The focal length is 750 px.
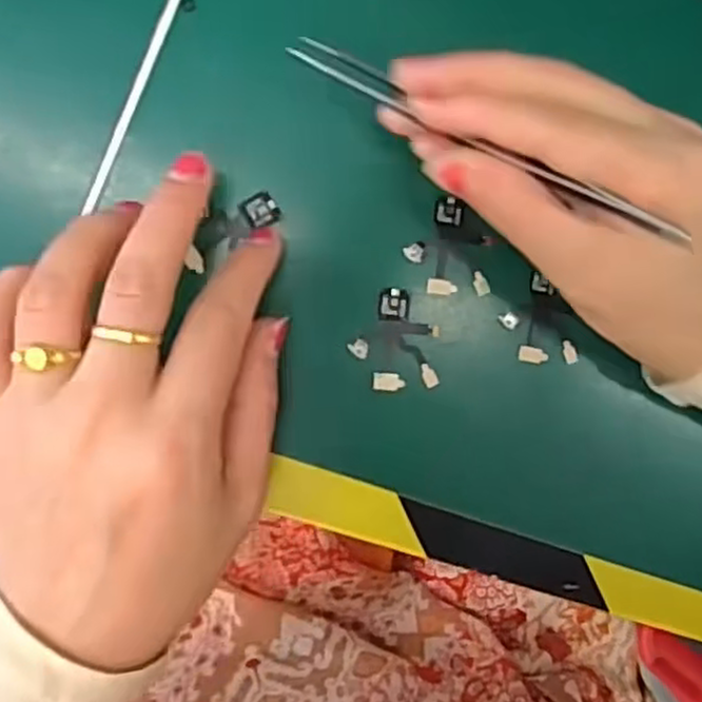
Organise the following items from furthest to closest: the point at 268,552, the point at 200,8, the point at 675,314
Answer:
the point at 268,552
the point at 200,8
the point at 675,314

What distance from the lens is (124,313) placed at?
0.215 m

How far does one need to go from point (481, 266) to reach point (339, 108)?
7.6cm

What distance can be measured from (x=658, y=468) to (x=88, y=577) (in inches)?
8.33

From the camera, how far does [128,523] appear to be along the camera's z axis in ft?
0.715

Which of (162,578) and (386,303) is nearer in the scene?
(162,578)

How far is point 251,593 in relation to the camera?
45.4 centimetres

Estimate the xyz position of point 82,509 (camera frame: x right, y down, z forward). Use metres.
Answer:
(-0.068, 0.040, 0.216)

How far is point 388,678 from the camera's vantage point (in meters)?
0.417

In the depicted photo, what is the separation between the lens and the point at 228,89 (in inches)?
10.35

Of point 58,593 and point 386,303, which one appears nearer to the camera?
point 58,593

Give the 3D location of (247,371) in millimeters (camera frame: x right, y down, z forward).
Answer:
(-31, 5, 246)

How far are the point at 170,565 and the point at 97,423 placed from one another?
0.046m

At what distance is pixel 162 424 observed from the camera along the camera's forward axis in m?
0.215

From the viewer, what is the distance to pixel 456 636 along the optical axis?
0.433 meters

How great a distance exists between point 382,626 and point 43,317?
0.308m

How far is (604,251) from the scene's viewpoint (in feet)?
0.683

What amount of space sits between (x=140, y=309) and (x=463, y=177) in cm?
9.6

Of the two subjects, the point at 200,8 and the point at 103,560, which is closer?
the point at 103,560

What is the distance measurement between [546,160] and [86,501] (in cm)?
15.3

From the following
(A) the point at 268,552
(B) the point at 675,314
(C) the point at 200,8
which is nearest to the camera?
(B) the point at 675,314

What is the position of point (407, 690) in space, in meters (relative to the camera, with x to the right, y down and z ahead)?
(0.033, 0.175, 0.412)

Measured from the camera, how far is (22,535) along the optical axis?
0.229 m
